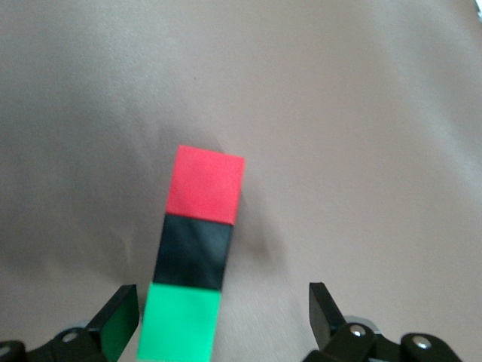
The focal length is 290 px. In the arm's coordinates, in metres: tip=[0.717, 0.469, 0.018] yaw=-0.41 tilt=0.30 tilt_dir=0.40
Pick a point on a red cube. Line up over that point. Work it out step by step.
Red cube: at (204, 184)
Going straight down, the gripper lands at: (220, 282)
Gap right in the image ≈ -0.014 m
Gap up in the image ≈ 0.056 m
Image right, in the arm's axes = (cos(yaw), sin(yaw)) = (cos(-0.41), sin(-0.41)) = (0.917, -0.399)
Image up, in the arm's axes = (-sin(yaw), cos(yaw)) = (0.399, 0.917)
Move = gap right × image right + gap up × image up = -0.014 × (0.917, -0.399) + 0.056 × (0.399, 0.917) = (0.010, 0.057) m
Target = tip + move = (0.717, 0.469) + (0.010, 0.057) = (0.727, 0.526) m
Length of the move = √(0.010² + 0.057²) = 0.058 m
Lined up to begin with (within 0.02 m)? 0.058 ≥ 0.02, so no
